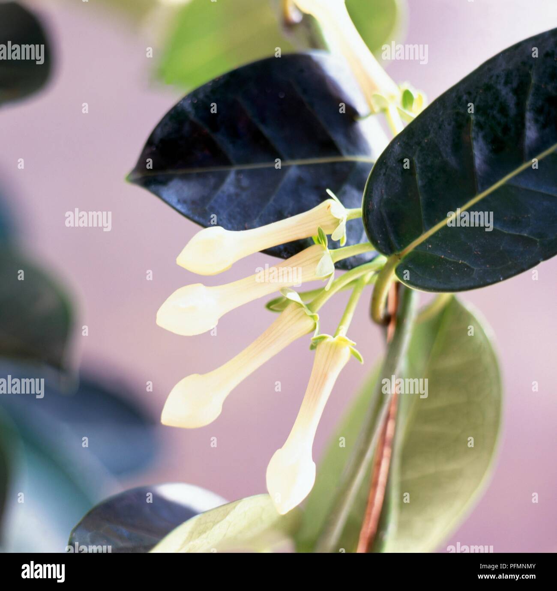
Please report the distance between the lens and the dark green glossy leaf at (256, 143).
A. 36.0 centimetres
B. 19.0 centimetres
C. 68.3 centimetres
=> B
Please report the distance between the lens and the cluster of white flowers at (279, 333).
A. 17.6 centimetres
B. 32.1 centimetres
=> A
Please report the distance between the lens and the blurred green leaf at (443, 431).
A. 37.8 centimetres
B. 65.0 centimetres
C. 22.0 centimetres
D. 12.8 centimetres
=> C
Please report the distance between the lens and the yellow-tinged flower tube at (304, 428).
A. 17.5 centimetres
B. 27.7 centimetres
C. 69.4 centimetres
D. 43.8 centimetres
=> A
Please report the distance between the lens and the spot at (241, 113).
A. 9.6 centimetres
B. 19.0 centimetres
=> B
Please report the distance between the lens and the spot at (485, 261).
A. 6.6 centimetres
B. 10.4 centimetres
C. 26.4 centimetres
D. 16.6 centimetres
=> D
